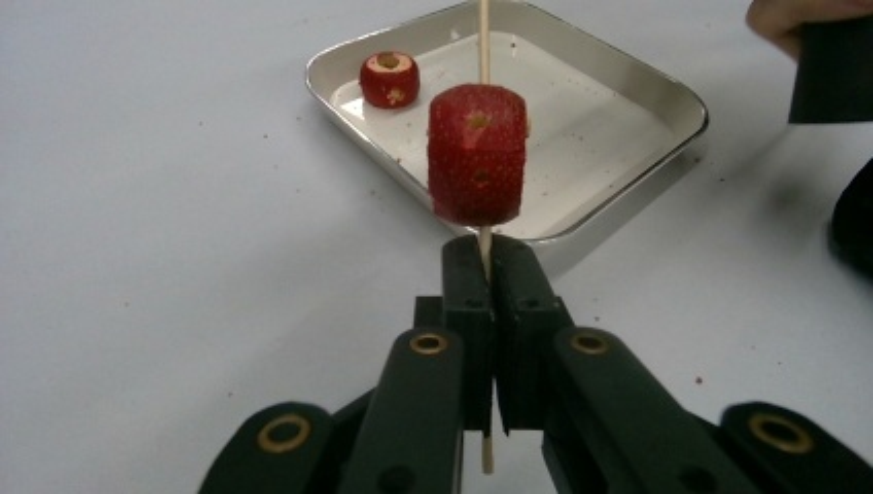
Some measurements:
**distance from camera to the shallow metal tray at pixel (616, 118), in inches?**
The shallow metal tray at pixel (616, 118) is at a depth of 8.9 inches.

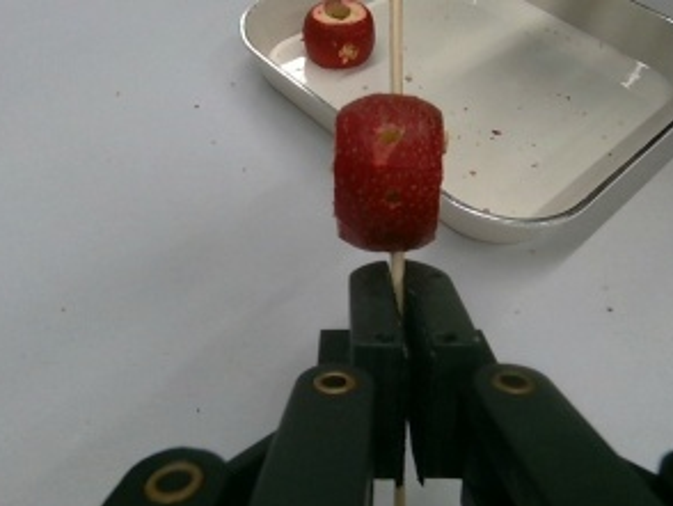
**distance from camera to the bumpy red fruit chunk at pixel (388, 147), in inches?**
The bumpy red fruit chunk at pixel (388, 147) is at a depth of 2.9 inches.

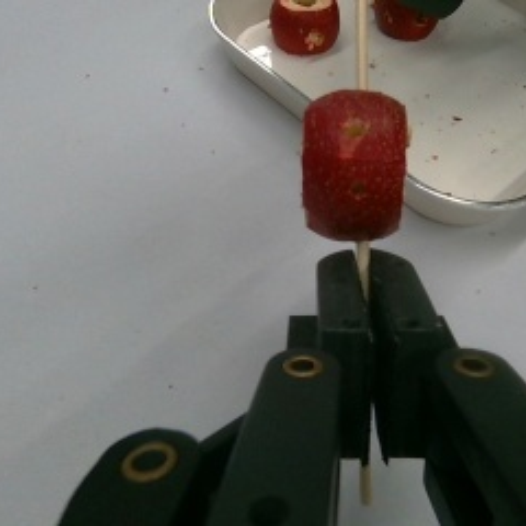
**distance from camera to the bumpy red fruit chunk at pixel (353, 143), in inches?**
The bumpy red fruit chunk at pixel (353, 143) is at a depth of 2.9 inches.

